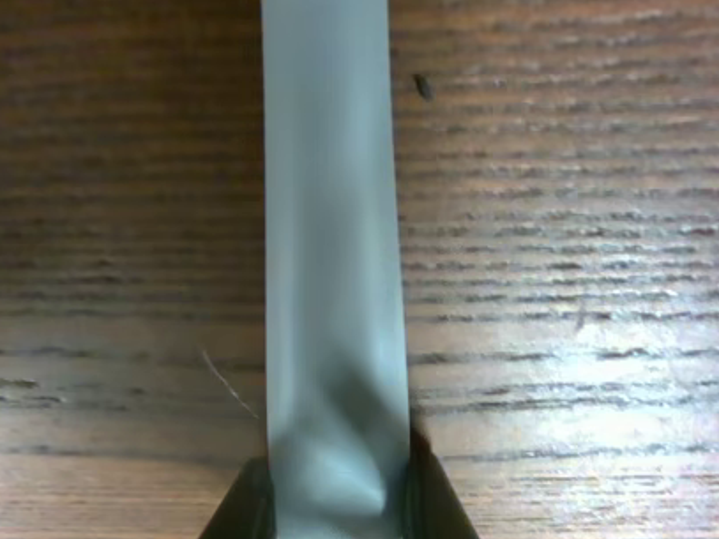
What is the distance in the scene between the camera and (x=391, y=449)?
91 millimetres

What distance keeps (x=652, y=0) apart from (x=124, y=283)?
77 millimetres

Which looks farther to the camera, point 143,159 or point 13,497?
point 13,497

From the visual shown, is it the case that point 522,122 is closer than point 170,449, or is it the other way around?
point 522,122

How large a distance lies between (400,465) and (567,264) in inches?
1.60

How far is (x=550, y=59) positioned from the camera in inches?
2.79

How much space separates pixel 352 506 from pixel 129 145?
0.07 metres

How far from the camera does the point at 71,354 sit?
0.09 metres

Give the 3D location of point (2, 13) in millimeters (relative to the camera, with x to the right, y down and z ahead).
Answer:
(-43, -31, 67)

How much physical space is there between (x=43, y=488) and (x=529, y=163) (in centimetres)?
9.7

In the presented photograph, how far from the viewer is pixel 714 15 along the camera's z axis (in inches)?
2.72

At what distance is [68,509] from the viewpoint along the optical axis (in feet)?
0.33

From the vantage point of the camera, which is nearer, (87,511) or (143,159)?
(143,159)

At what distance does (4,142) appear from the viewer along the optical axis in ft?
0.24

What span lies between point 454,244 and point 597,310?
0.077 feet

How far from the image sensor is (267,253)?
79 millimetres

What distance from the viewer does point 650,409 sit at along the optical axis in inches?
3.64

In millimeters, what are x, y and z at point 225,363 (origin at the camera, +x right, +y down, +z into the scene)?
(-21, 15, 87)

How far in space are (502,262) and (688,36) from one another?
0.113ft

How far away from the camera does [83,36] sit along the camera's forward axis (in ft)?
0.22

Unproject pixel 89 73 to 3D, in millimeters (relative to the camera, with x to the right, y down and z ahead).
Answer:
(-34, -25, 70)
